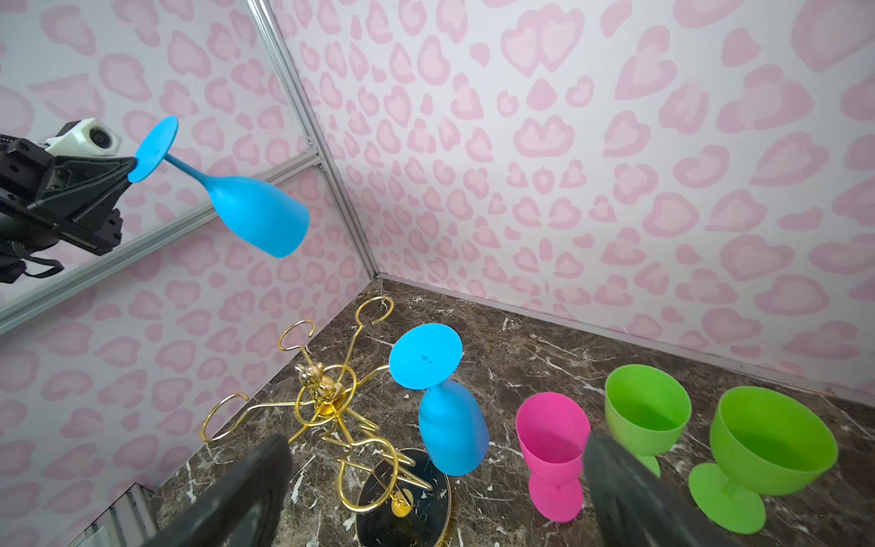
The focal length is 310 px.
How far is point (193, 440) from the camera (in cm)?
72.6
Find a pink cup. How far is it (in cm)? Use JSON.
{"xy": [551, 418], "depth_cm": 39.8}
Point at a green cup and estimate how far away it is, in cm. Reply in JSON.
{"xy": [773, 443], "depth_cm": 34.0}
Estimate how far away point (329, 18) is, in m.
0.621
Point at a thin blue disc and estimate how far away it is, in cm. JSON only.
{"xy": [426, 352], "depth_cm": 31.3}
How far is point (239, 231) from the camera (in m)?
0.370
